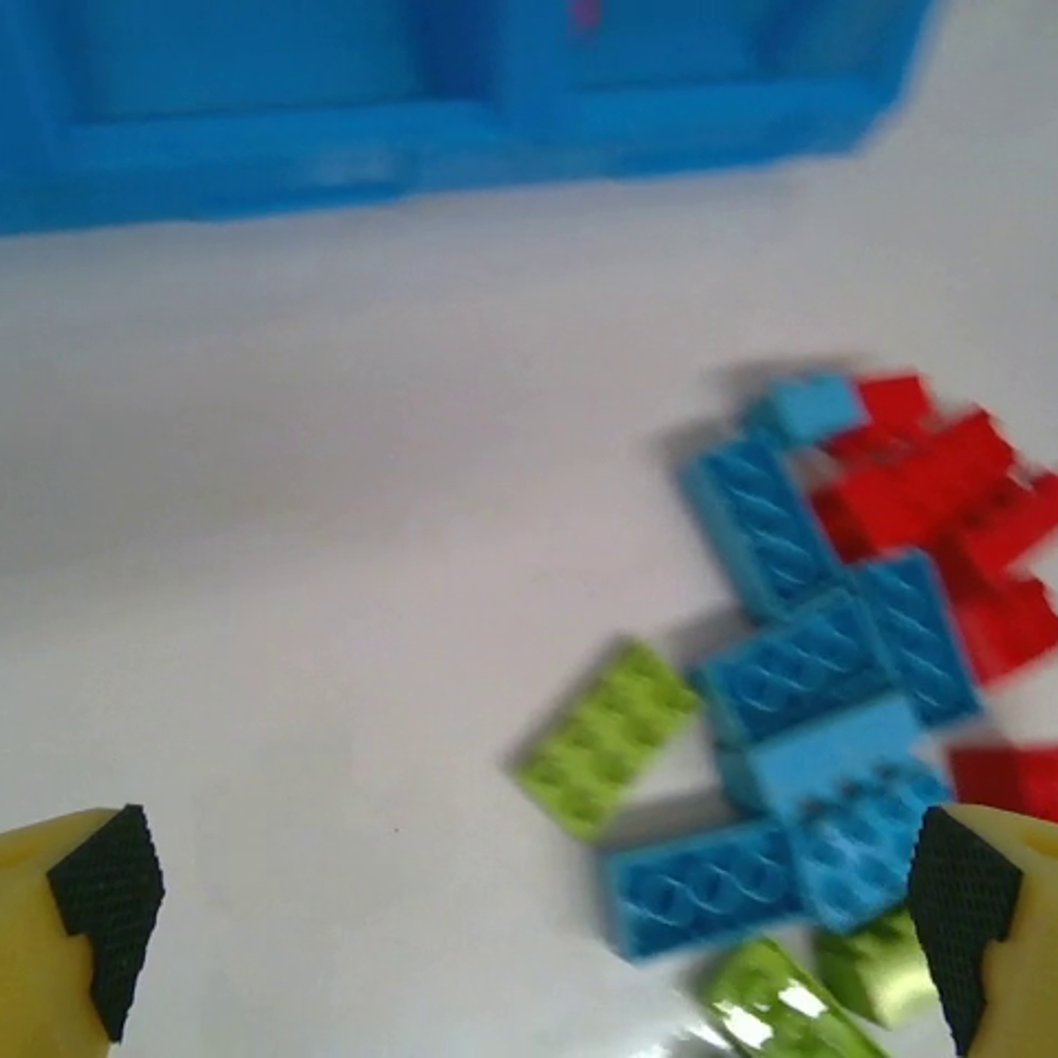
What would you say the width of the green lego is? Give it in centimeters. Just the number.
3.6

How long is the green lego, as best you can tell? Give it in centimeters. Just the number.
6.5

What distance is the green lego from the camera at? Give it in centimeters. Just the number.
28.8

